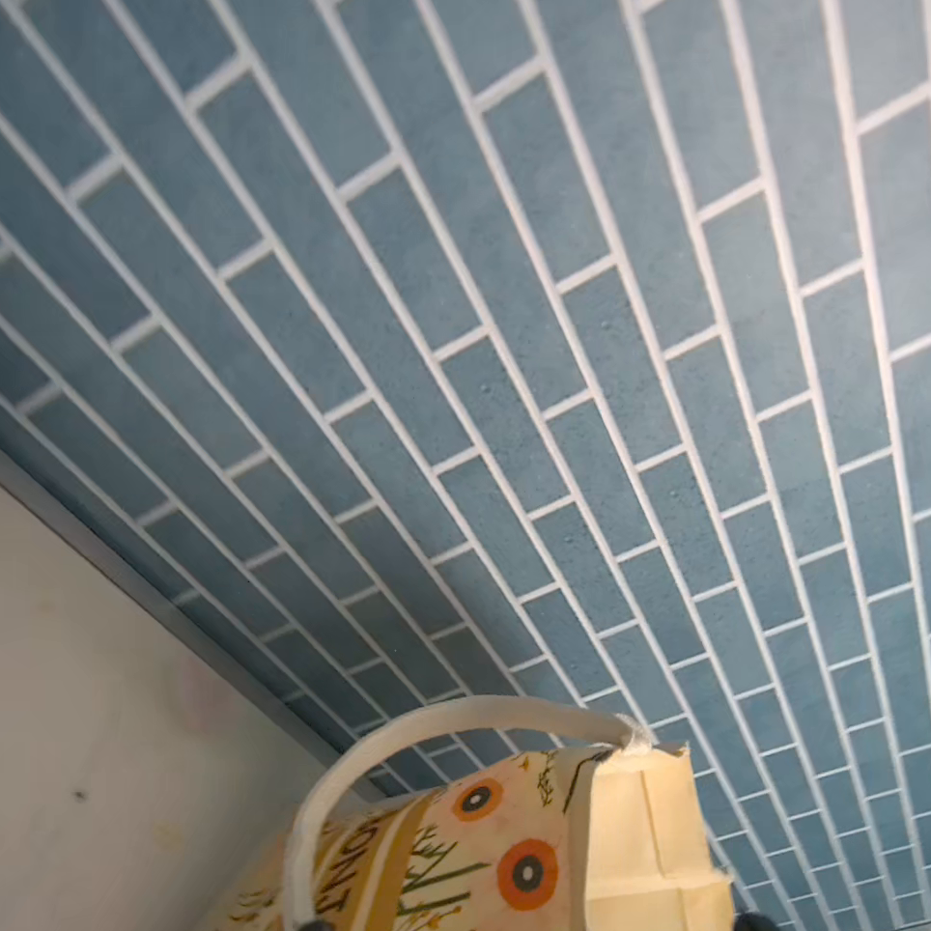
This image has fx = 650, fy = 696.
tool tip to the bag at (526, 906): 19.2 centimeters.
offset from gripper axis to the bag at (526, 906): Left 0.3 centimeters / down 15.2 centimeters.
